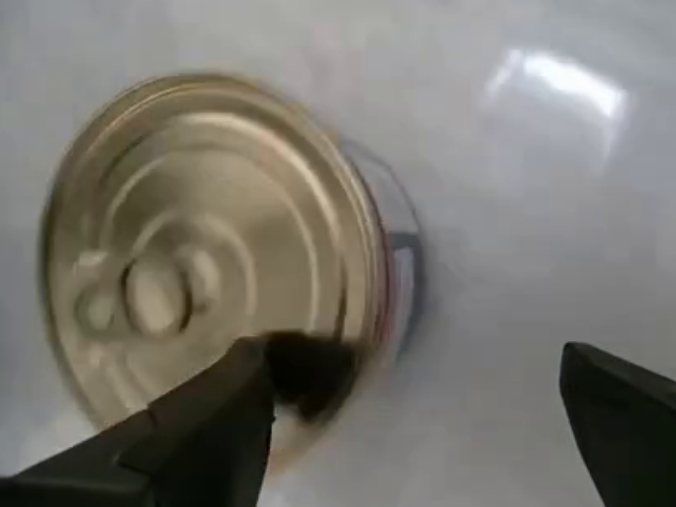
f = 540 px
The distance from the camera to point x=466, y=348 is 0.135 m.
The distance from the camera to point x=396, y=82 is 0.140 m.
The scene depth at point x=350, y=82 is 0.145 m.
From where the picture was taken, point x=605, y=88 is about 0.120 m away.
